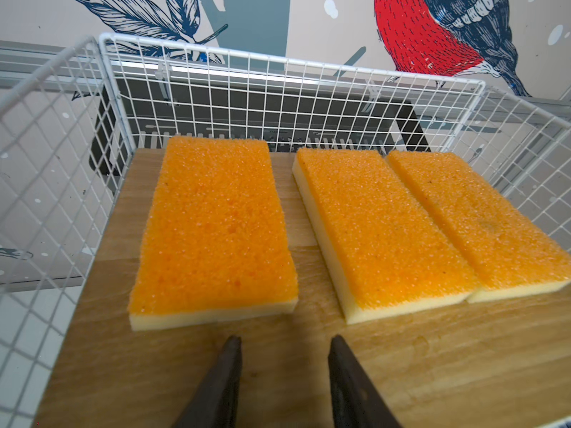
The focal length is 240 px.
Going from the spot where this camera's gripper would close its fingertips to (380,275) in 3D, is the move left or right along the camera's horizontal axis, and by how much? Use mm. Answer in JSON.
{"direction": "right", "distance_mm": 47}

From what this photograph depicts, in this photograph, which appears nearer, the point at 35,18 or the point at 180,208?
the point at 180,208

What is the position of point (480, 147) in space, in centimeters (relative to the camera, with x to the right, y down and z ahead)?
(43.2, -14.0, 53.2)

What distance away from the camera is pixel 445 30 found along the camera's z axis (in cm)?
36.1

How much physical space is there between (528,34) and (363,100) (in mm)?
304

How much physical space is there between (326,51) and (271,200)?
316 millimetres

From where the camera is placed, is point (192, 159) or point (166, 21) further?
point (166, 21)

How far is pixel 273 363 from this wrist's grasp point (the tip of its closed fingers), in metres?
0.013

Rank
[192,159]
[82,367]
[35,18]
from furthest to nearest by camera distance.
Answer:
[35,18]
[192,159]
[82,367]

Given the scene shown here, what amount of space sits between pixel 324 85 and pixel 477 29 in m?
0.257

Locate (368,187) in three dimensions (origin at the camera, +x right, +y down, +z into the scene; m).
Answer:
(0.055, -0.017, 0.161)

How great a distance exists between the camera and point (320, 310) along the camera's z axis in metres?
0.121

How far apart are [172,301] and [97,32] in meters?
0.353

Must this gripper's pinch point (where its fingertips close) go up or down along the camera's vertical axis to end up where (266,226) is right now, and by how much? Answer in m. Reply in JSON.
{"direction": "up", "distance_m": 0.043}

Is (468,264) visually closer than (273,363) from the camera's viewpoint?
No

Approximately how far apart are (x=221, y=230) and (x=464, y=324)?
5.32 inches

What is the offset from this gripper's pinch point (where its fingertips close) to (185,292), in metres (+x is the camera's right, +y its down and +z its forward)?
(-0.038, -0.020, 0.000)

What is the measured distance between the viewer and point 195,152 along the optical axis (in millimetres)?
153

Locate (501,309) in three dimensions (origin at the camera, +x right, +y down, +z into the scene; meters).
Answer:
(0.123, 0.050, 0.139)

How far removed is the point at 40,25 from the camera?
26.8 centimetres

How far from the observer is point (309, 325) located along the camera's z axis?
11.5 centimetres

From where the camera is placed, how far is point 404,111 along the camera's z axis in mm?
370

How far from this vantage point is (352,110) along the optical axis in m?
0.355

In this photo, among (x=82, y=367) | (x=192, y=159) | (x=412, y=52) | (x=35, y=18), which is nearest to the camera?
(x=82, y=367)

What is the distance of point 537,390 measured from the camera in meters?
0.113

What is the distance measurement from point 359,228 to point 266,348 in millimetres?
74

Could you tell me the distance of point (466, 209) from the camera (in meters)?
0.162
